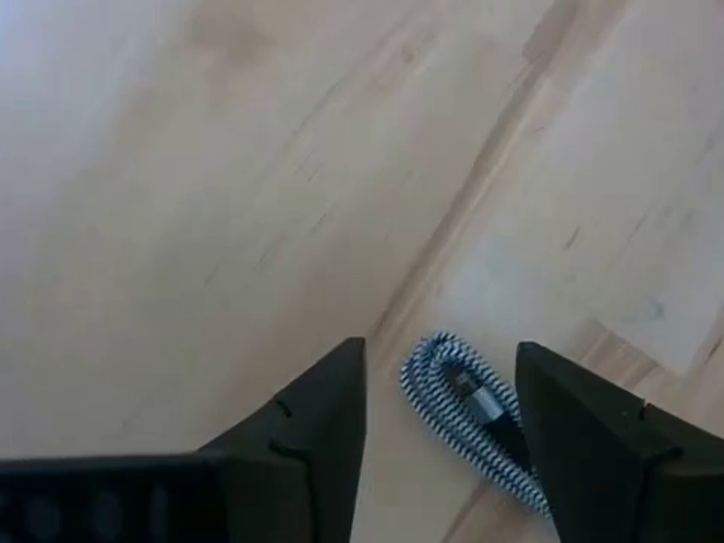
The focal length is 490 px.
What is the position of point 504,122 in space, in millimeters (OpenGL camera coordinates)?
(51, 53, -169)

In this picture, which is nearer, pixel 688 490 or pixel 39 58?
pixel 688 490

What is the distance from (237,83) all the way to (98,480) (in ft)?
0.515

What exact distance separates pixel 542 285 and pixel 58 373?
162mm

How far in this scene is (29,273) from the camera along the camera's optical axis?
0.165 m

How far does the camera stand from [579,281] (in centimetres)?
16.5

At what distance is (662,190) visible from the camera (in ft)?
0.550

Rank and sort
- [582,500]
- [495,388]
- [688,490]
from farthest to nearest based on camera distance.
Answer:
1. [495,388]
2. [582,500]
3. [688,490]

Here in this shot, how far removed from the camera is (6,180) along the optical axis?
0.549 feet

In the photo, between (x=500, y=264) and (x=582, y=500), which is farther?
(x=500, y=264)

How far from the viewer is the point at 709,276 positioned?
0.542ft

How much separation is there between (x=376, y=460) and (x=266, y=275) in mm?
71

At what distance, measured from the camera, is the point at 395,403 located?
6.38 inches

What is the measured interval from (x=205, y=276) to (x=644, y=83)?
0.559 ft

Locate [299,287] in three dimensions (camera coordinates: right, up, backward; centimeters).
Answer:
(-2.0, -0.5, -16.5)

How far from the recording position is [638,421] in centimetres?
6.5

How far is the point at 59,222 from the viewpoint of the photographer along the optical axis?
0.545ft

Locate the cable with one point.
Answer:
[466,406]
